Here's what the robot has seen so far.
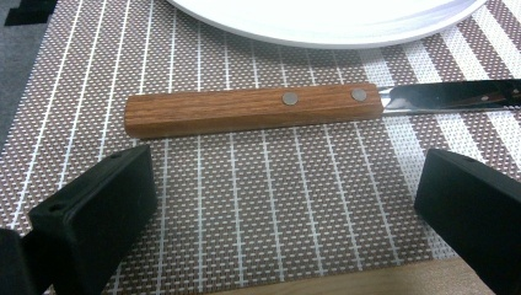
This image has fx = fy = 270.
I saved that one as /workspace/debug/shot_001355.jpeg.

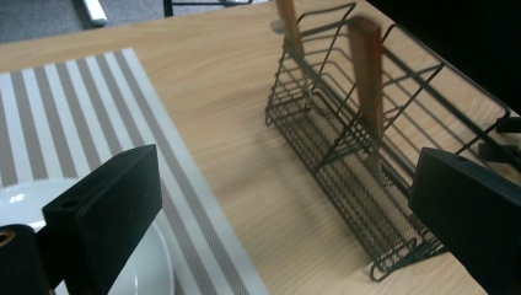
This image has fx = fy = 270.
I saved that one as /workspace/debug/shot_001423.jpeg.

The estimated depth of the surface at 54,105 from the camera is 29.7 cm.
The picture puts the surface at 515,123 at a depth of 38.2 cm.
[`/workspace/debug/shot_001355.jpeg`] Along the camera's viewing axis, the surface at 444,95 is 11.3 cm out.
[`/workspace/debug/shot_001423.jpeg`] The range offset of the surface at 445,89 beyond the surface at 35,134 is 16.2 cm.
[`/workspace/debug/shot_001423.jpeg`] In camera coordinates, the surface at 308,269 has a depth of 24.2 cm.
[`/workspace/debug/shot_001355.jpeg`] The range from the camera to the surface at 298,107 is 10.1 cm.
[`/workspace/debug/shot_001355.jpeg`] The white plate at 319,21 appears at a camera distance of 13.3 cm.
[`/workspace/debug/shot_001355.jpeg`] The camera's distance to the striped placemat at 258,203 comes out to 9.5 cm.
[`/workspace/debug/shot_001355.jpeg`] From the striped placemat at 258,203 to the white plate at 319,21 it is 9.6 cm.
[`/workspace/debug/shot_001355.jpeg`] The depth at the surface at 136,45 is 13.0 cm.
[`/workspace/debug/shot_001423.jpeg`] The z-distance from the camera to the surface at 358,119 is 18.9 cm.
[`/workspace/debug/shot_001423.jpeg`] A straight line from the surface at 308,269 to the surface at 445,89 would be 38.5 cm long.
